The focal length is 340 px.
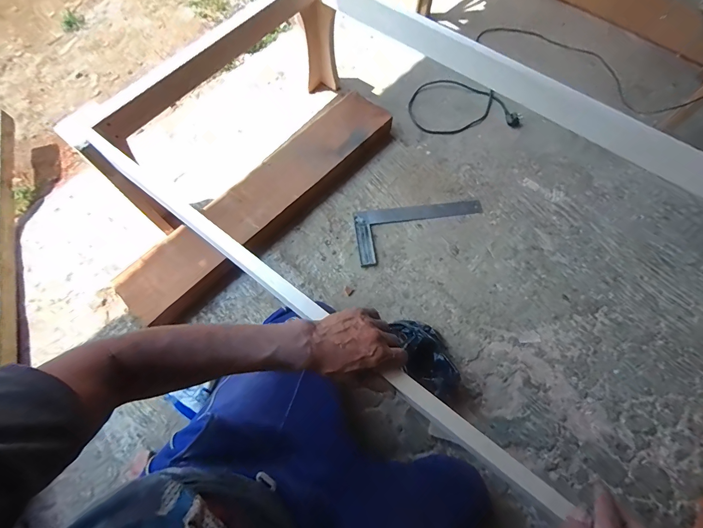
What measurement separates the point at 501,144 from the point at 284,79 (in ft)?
2.359

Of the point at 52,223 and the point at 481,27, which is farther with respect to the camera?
the point at 481,27

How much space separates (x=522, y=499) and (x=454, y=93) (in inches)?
43.24

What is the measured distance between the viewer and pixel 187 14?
1438mm

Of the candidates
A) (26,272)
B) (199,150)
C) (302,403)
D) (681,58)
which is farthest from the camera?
(681,58)

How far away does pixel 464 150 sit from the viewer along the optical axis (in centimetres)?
101.9

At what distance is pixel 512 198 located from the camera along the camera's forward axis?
954 mm

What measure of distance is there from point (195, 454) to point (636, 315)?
3.188 feet

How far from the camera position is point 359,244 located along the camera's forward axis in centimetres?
88.9

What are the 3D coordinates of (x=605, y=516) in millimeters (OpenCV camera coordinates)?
(256, 254, 344)

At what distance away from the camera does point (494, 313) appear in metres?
0.828

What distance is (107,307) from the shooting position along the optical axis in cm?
82.8

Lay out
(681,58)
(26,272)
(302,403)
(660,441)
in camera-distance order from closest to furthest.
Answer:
(302,403), (660,441), (26,272), (681,58)

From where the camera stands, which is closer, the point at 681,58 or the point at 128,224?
the point at 128,224

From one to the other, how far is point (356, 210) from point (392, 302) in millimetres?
271

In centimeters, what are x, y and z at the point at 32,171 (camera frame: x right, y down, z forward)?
(-103.6, -29.8, 110.9)

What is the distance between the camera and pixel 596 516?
0.349m

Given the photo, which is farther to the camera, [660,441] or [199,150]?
[199,150]

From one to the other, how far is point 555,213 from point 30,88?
1.818 meters

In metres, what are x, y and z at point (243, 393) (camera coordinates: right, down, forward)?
(-0.172, 0.207, 0.545)

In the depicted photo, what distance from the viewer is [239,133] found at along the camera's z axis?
1.053 m

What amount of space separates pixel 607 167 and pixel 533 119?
0.827 feet

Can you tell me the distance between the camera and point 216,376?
0.400 m
